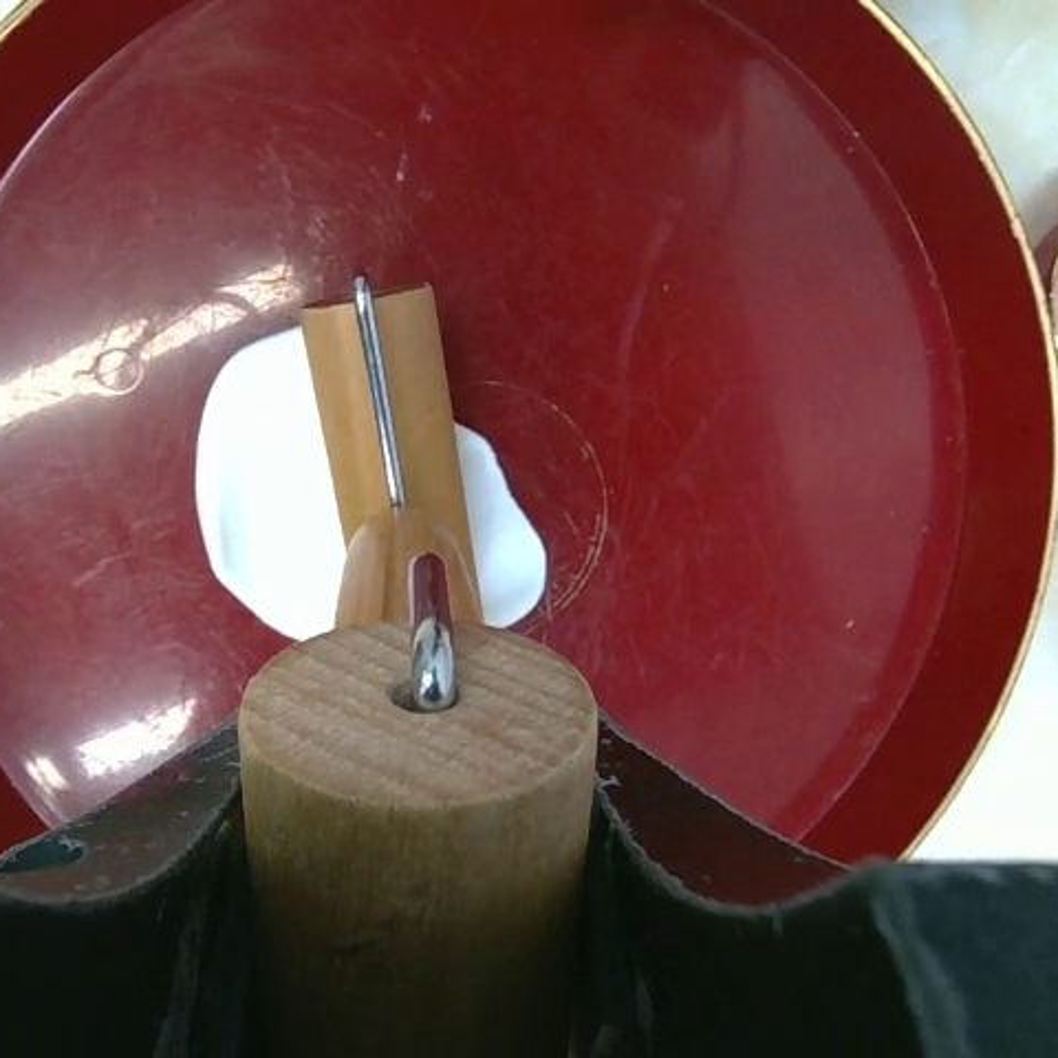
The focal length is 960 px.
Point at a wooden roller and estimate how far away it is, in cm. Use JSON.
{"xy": [413, 810], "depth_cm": 7.6}
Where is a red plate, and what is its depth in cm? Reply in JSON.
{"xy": [679, 186], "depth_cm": 24.3}
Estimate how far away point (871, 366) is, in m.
0.260
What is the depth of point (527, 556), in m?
0.251
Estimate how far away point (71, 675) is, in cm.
24.5
